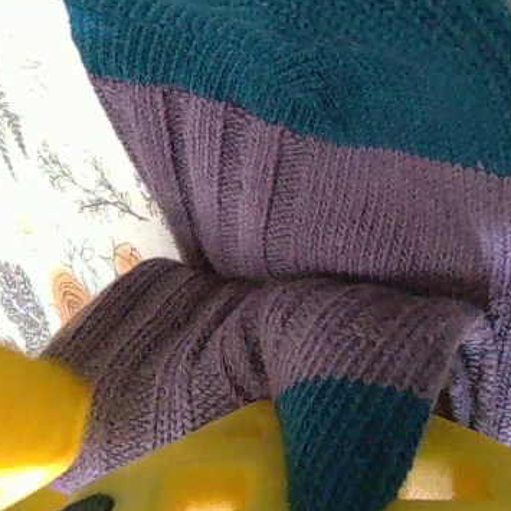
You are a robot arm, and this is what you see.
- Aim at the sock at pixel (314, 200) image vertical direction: up
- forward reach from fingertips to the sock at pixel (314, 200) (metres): 0.016
